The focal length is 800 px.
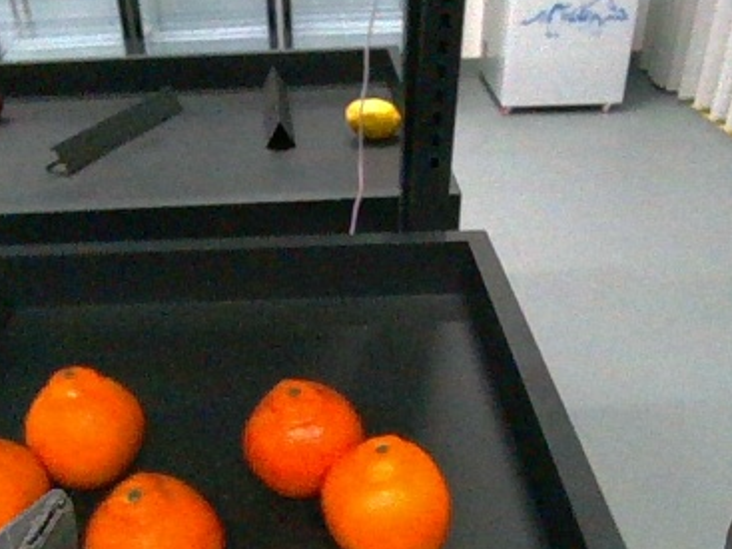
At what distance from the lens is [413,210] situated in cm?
93.7

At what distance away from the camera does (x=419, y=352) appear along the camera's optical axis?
84.6 cm

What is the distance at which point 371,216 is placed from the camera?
100.9 cm

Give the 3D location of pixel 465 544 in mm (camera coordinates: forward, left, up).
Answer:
(602, -77, -209)

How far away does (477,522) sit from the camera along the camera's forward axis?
0.62 meters

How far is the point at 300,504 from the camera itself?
25.17 inches

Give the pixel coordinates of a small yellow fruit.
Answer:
(373, 116)

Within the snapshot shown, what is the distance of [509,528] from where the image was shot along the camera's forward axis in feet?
2.02

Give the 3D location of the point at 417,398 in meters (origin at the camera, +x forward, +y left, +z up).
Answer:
(0.774, -0.050, -0.122)

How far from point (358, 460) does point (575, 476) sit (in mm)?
170

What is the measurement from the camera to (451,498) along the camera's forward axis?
2.125 ft

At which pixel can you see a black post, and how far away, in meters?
[439, 38], 0.850 meters

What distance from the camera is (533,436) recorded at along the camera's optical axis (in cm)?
66.9
